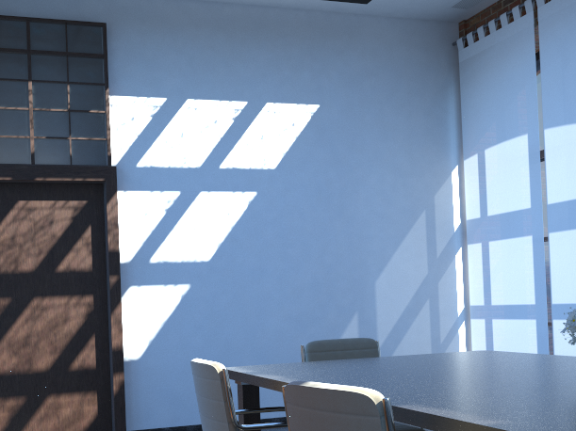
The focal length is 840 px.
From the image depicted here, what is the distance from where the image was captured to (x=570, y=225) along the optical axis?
7.07 meters

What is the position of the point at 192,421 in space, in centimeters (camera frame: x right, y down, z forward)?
(-86, 187, 744)

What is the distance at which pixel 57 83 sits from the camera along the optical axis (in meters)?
7.33

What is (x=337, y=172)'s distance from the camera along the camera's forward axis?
823 centimetres

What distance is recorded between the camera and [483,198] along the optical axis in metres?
8.29

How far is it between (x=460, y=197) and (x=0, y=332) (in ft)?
15.4

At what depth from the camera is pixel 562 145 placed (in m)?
7.20

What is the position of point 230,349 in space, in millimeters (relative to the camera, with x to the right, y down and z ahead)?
(-532, 1241, 7644)

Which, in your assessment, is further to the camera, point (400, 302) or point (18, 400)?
point (400, 302)

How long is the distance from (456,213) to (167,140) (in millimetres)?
3068

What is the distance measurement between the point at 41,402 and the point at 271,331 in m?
2.17

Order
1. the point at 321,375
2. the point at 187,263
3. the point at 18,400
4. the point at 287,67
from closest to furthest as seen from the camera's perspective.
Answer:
the point at 321,375 < the point at 18,400 < the point at 187,263 < the point at 287,67

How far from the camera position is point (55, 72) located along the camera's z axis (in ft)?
24.1

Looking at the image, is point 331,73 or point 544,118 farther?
point 331,73

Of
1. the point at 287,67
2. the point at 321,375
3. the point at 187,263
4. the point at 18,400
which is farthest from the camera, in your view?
the point at 287,67

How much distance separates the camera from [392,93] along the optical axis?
853 centimetres

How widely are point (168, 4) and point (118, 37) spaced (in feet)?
1.88

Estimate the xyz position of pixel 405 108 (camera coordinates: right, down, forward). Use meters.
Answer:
(1.19, -1.07, 8.57)

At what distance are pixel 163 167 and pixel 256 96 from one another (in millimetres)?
1149

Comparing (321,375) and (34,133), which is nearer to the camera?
(321,375)

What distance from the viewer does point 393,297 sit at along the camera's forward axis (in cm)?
829

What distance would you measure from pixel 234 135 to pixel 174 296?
161 cm

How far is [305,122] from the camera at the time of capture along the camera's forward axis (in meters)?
8.16
